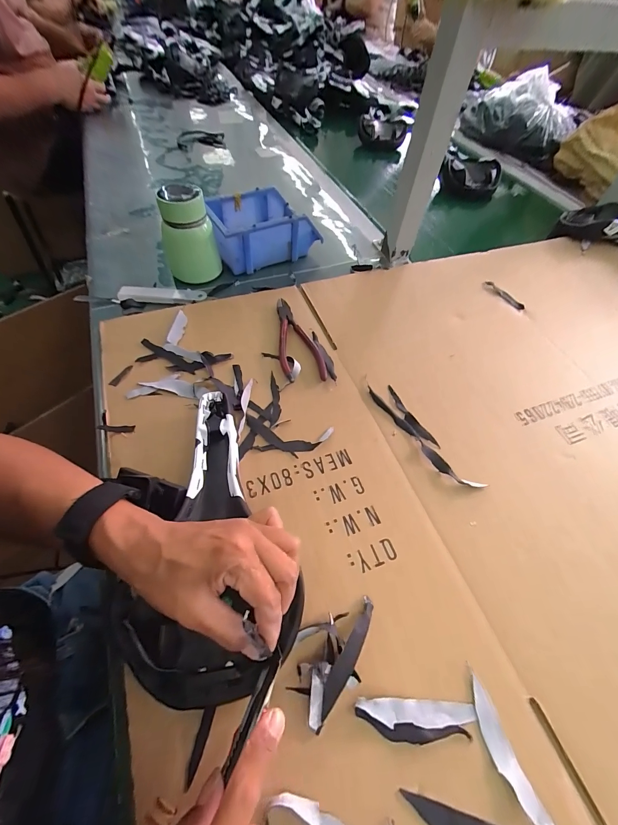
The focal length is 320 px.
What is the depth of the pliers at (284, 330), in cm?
44.5
